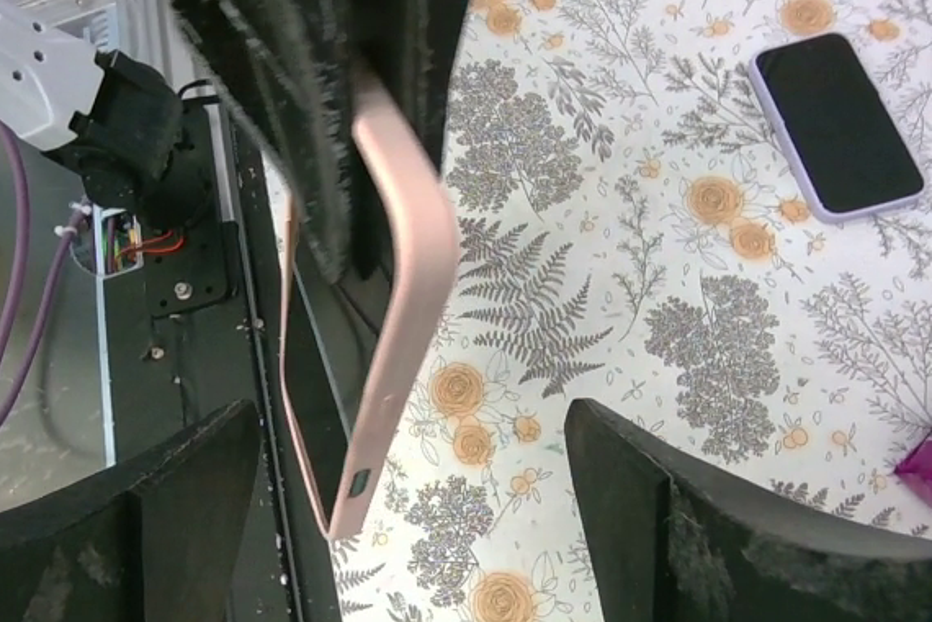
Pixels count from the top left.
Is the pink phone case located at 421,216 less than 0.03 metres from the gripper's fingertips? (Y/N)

N

